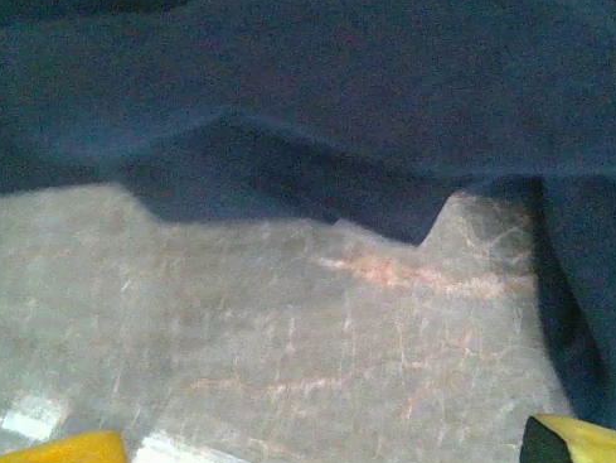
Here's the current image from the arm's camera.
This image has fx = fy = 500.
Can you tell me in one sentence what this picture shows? A dark navy cloth is spread over part of a greyish, streaked surface, with yellow gripper tips showing at the bottom corners.
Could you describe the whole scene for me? A dark blue cloth fills the top of the view and hangs down along the right side, with an uneven lower edge. Beneath it is a pale grey surface with faint whitish and pinkish streaks. Yellow tips, probably the gripper's fingers, poke in at the two bottom corners, and the image is a little grainy.
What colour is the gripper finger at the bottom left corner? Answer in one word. Yellow
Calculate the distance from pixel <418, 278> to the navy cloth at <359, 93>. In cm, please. Around 8.8 cm
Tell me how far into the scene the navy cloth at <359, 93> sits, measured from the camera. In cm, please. Around 13.1 cm
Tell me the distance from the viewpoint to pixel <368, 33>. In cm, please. Around 12.9 cm
